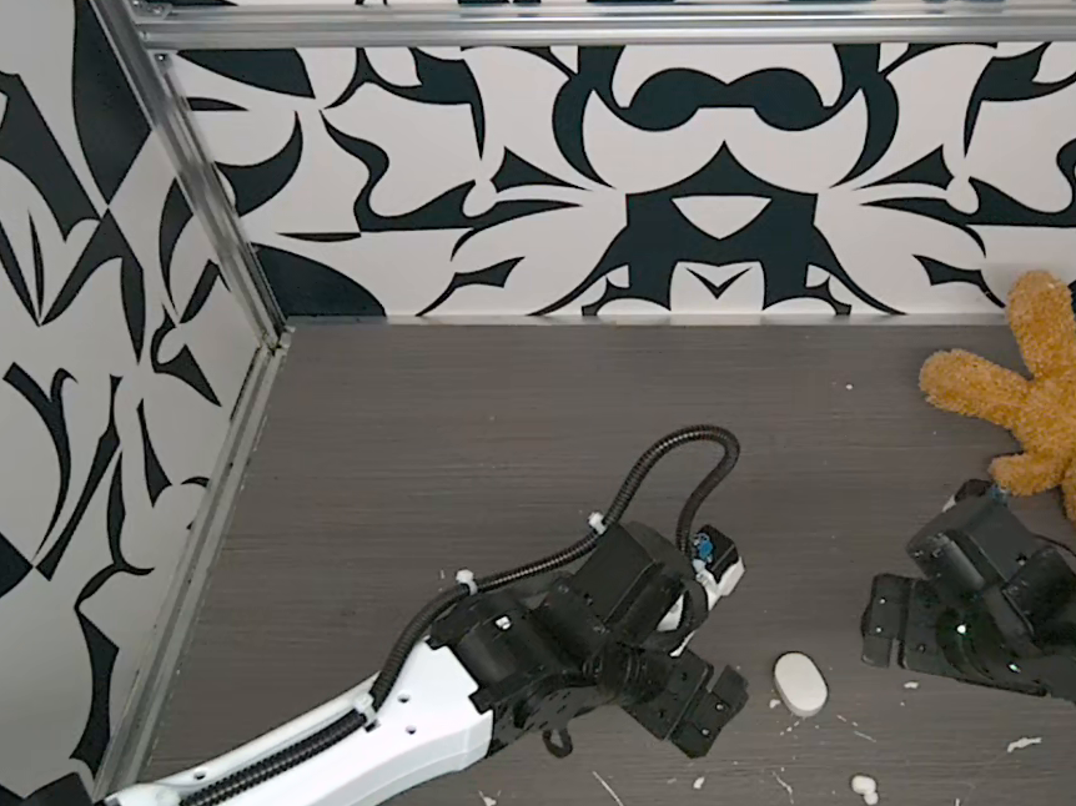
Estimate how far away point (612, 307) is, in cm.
127.1
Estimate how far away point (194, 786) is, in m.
0.442
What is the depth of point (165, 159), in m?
1.051
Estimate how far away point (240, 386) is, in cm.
123.7
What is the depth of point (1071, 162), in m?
1.117
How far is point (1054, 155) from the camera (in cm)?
110.9
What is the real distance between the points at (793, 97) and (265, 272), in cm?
70.1
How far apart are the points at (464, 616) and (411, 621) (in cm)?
3.1
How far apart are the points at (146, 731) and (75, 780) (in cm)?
55.5
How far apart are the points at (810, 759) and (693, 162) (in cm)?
66.7
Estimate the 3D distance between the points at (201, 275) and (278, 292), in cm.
11.9
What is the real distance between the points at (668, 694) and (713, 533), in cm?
12.0
